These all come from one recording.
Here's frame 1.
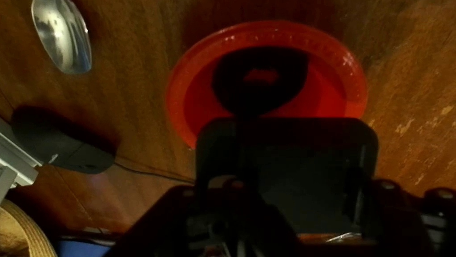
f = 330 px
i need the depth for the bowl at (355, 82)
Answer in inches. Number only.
9.0
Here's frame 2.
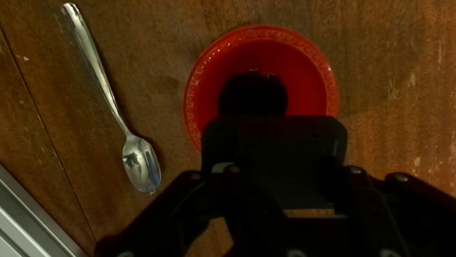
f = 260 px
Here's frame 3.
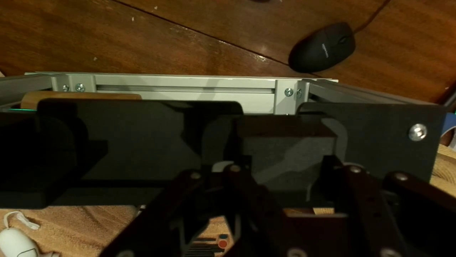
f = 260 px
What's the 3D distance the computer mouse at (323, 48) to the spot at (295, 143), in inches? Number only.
12.4
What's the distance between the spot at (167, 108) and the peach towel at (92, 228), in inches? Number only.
16.5
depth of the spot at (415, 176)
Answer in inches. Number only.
4.7
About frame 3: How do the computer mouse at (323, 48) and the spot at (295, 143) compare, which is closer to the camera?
spot at (295, 143)
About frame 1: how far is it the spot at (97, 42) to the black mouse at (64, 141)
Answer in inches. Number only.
4.6
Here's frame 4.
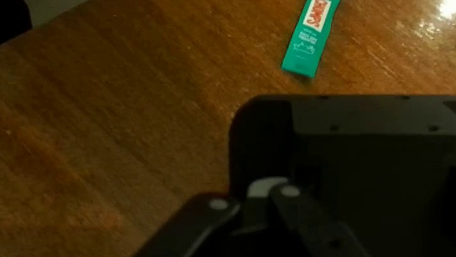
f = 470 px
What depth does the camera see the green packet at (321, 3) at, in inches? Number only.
19.1
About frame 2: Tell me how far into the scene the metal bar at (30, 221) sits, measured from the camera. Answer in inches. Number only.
11.6
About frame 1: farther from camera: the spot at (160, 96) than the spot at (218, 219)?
Yes
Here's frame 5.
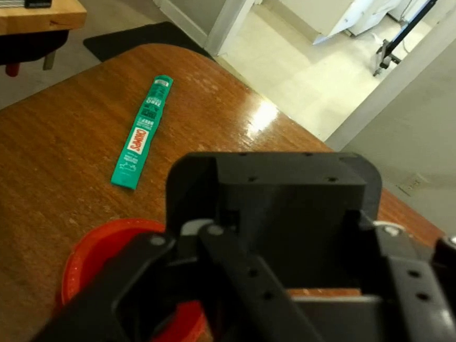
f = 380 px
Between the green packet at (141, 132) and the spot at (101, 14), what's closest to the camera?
green packet at (141, 132)
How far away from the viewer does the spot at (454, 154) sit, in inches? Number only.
78.1
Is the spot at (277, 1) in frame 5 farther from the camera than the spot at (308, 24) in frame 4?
Yes
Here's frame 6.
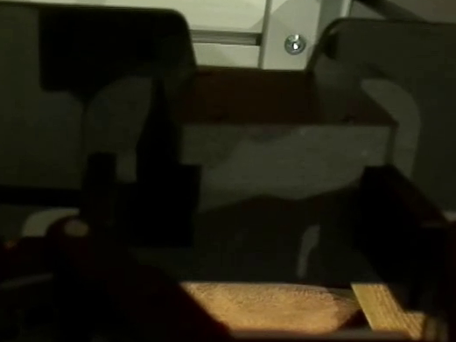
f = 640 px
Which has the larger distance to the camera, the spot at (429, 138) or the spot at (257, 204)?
spot at (429, 138)
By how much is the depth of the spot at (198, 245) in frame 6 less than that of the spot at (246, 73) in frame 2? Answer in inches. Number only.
4.8
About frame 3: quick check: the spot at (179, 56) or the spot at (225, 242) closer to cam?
spot at (179, 56)
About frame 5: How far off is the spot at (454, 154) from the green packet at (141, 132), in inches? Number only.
75.1
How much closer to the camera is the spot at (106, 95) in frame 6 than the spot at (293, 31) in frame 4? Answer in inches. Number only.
10.9
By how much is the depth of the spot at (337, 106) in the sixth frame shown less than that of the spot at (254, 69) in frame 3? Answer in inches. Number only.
10.7
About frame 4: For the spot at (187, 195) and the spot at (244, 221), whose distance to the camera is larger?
spot at (187, 195)
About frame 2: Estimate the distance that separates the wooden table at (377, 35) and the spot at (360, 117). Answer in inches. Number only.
3.6
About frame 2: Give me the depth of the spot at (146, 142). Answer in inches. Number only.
11.7
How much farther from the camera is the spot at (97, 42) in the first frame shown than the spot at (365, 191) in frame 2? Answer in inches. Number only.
6.6
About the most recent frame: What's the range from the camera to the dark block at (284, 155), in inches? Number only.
6.3
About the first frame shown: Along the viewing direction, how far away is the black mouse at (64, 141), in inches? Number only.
12.9
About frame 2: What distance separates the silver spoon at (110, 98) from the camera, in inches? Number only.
10.9
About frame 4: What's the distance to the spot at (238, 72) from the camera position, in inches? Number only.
17.2
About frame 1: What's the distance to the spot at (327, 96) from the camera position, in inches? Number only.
11.0
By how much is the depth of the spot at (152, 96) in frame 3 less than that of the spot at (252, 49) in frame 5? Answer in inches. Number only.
97.0
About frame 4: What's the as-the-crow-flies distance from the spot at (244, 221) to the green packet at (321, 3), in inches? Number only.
16.0
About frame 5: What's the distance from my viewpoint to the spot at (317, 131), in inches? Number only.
101.0
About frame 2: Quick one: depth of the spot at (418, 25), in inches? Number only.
11.2
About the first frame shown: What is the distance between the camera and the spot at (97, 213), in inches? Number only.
19.6
